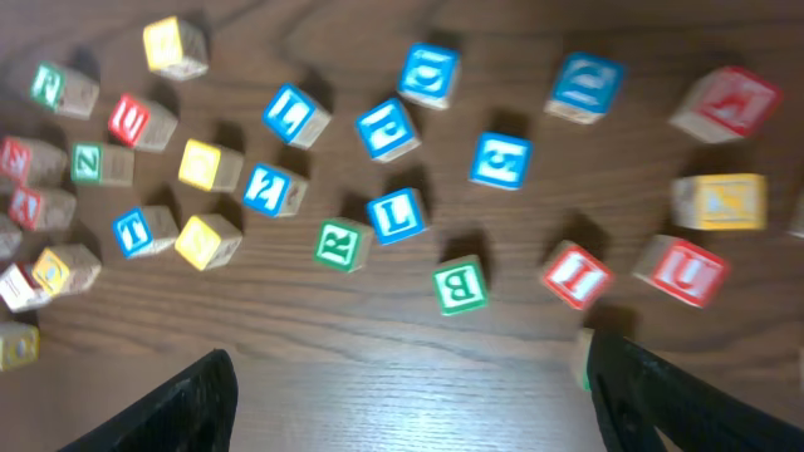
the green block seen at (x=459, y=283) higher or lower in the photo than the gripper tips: Higher
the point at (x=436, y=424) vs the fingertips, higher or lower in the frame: Lower
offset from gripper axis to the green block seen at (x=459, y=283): Right 4 centimetres, down 7 centimetres
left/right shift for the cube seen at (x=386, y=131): Left 1 centimetre
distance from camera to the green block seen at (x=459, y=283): 26 centimetres
